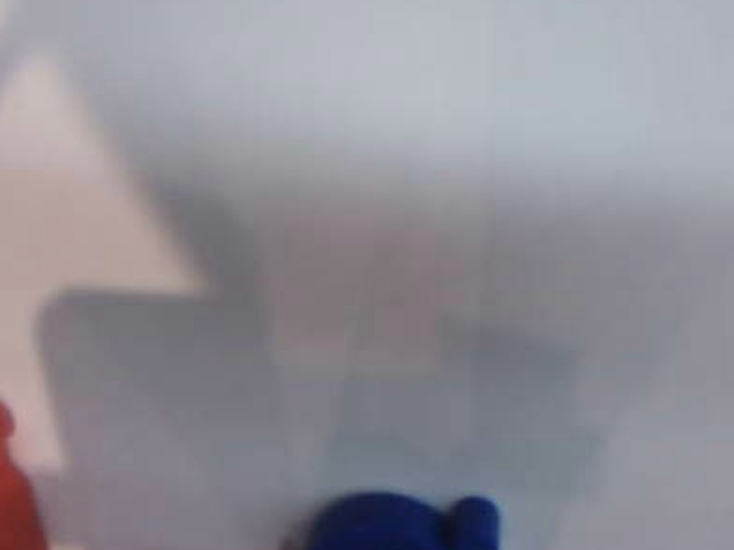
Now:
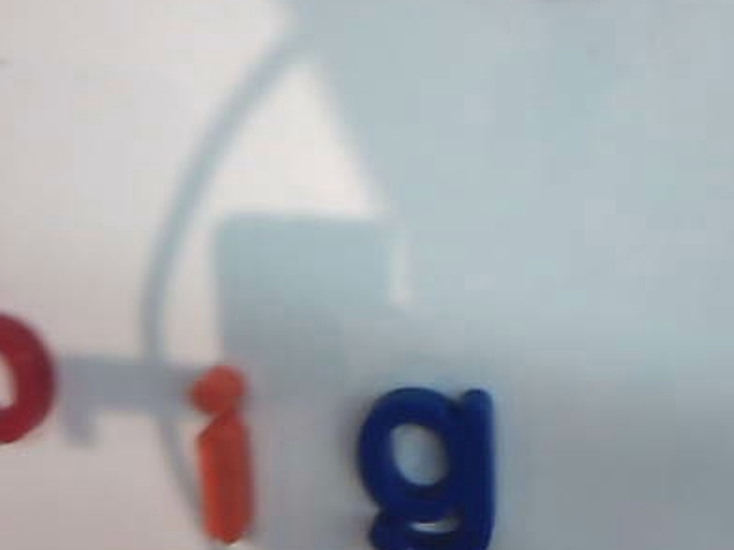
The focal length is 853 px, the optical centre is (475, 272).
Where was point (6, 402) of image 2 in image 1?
out of view
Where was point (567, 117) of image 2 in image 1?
[479, 2]
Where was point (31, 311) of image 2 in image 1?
out of view
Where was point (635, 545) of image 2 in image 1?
out of view
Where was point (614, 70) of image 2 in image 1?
out of view
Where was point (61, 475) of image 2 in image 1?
out of view
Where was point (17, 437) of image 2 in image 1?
out of view
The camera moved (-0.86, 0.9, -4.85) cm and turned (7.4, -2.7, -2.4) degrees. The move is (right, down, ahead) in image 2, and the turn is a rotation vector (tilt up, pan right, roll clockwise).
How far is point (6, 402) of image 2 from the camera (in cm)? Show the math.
Same point in image 1: out of view, so can't triangulate
Estimated depth ≈ 15.2 cm
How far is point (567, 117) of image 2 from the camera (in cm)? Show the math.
Same point in image 1: (479, 2)
Lens distortion: small
With the camera's turn undone = (479, 2) rotated by (-7.4, 2.7, 2.4) degrees = (527, 120)
Disparity in x = 527 - 567 = -40 px
Pixels from centre = 527 - 475 = 52 px
Depth = (focal length × move right - pixels from centre × move ahead) / disparity = (853 × (-0.86) - 52 × (-4.85)) / (-40) = (-733.58 - (-252.2)) / (-40) = -481.38 / (-40) = 12.0 cm
